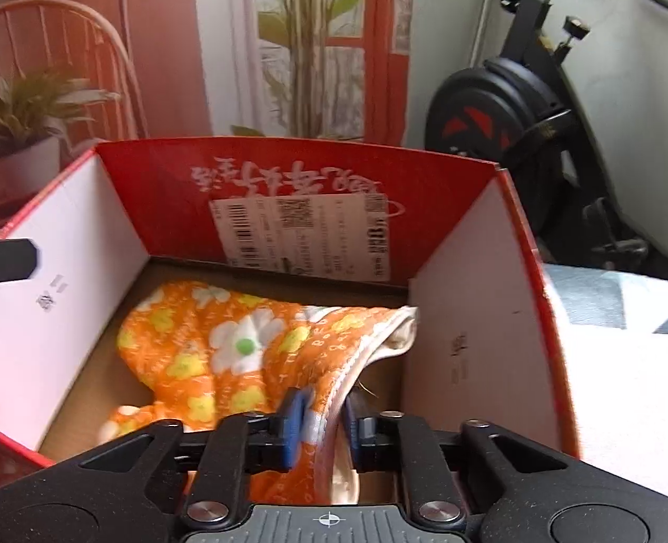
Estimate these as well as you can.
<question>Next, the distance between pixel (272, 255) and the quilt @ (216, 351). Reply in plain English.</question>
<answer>Approximately 94 millimeters.</answer>
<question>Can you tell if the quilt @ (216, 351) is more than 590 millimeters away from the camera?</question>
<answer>no</answer>
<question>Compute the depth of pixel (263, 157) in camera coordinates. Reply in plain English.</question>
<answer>Estimated at 257 millimeters.</answer>
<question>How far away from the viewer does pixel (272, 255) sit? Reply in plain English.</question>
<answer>Close to 306 millimeters.</answer>
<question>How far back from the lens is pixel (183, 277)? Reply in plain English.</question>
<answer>The camera is 322 millimeters from pixel (183, 277).</answer>
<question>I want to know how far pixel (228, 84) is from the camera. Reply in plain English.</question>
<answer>It's about 584 millimeters away.</answer>
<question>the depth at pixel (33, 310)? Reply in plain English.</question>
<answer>Depth: 205 millimeters.</answer>
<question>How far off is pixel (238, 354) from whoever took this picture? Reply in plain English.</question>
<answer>Around 233 millimeters.</answer>
